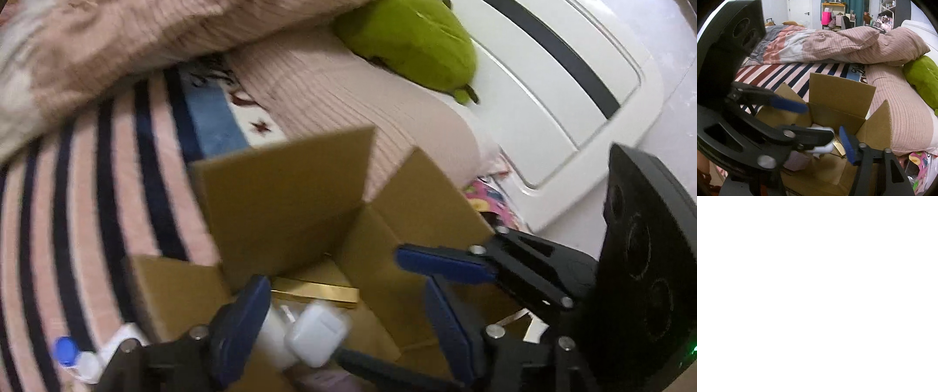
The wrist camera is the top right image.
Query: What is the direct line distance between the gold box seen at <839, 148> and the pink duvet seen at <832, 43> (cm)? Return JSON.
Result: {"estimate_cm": 44.5}
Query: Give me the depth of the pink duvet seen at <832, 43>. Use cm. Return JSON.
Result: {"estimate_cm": 39.0}
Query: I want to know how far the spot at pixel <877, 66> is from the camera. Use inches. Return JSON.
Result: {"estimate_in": 14.9}
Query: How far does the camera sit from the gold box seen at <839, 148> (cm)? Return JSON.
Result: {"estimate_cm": 21.0}
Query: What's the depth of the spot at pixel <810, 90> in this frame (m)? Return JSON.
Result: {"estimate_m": 0.189}
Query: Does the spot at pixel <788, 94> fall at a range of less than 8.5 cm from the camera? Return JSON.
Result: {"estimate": false}
